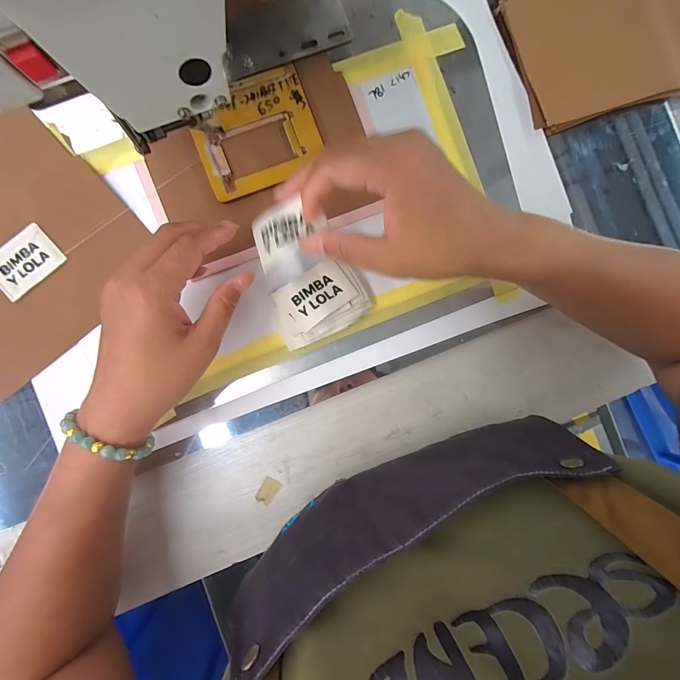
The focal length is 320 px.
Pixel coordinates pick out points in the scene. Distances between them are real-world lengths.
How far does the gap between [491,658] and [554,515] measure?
76mm

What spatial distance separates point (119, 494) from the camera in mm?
230

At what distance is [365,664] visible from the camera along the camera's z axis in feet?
0.516

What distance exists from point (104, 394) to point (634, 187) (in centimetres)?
47.7

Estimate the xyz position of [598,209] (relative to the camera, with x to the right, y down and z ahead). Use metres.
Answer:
(0.247, -0.125, 0.305)

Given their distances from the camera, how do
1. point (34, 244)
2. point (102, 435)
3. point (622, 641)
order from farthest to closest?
point (34, 244), point (102, 435), point (622, 641)

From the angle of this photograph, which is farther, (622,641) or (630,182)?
(630,182)

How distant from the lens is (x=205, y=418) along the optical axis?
0.290 meters

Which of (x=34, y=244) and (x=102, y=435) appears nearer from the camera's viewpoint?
(x=102, y=435)

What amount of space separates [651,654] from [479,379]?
209 mm

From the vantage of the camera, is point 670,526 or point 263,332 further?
point 263,332

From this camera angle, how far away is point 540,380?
0.321 m

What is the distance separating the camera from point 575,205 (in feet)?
0.996

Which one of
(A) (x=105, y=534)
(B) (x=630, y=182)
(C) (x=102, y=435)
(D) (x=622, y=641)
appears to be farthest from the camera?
(B) (x=630, y=182)

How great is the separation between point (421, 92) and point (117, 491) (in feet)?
1.361

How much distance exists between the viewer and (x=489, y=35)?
29.9cm

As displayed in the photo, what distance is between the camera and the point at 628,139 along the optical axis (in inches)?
12.01

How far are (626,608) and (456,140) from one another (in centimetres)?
34.2

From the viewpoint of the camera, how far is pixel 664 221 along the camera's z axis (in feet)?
1.010

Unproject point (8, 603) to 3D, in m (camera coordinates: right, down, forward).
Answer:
(-0.209, 0.166, 0.202)

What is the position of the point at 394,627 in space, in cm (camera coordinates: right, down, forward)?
(2.9, 15.0, 16.7)

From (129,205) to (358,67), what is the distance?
242 mm

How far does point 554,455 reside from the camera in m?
0.201
